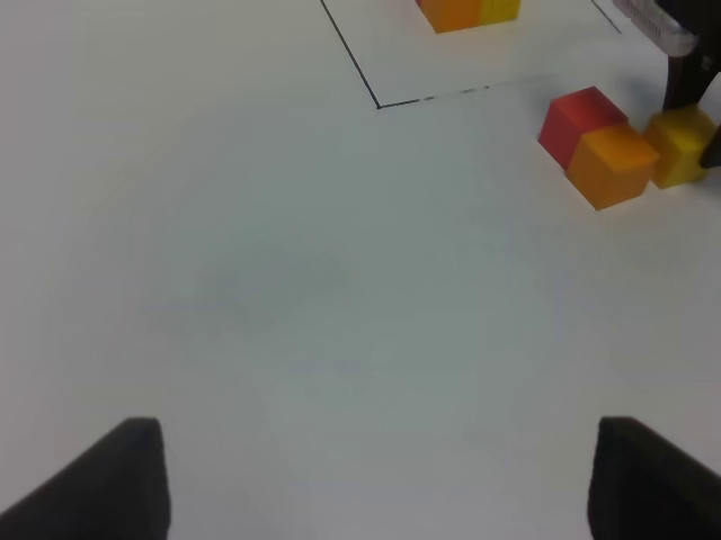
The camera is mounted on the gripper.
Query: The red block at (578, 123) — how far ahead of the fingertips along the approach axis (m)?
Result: About 0.374 m, forward only.
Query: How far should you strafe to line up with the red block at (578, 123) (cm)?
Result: About 14.5 cm to the right.
